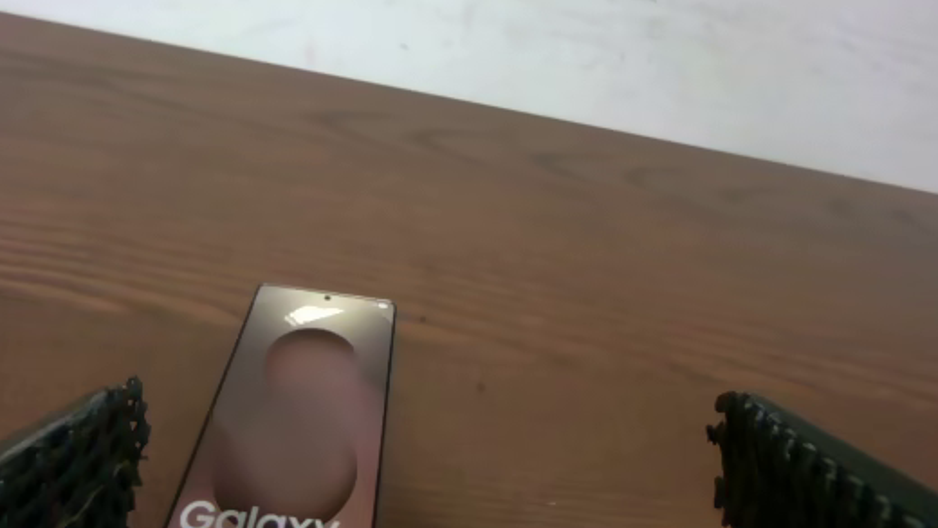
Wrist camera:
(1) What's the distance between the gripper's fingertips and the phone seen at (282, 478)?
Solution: About 17.2 cm from the phone seen at (282, 478).
